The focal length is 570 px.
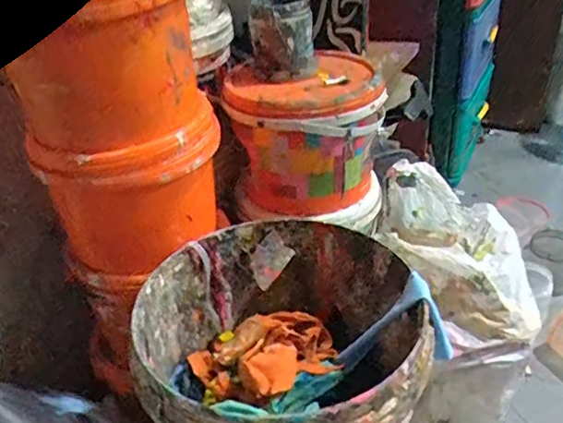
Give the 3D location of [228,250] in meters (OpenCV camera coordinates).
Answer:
(-0.067, 0.050, 0.717)

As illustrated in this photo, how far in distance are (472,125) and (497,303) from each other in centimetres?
76.9

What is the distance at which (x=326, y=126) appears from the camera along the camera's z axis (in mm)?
692

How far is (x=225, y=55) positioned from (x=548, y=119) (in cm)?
110.5

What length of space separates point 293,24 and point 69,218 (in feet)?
1.194

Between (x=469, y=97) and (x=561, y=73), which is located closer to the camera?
(x=469, y=97)

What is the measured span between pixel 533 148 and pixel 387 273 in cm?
106.0

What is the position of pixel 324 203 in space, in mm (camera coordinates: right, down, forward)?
(58, -11, 762)

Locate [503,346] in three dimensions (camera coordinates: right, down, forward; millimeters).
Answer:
(289, 176, 738)

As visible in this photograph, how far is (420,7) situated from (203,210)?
2.499 ft

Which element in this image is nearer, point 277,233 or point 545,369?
point 277,233

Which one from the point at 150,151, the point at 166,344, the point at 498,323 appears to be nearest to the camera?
the point at 150,151

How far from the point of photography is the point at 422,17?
3.935ft

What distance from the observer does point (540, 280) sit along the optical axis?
41.03 inches

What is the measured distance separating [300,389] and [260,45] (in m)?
0.427

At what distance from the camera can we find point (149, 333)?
0.618 metres

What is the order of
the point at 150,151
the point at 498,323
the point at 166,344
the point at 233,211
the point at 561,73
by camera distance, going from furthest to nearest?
1. the point at 561,73
2. the point at 233,211
3. the point at 498,323
4. the point at 166,344
5. the point at 150,151

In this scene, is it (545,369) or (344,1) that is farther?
(545,369)

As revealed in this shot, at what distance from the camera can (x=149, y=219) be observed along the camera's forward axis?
0.659 meters

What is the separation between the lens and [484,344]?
0.747 metres

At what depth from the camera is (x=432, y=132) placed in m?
1.351

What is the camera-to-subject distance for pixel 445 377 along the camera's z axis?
0.805 meters

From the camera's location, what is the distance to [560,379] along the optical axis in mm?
942
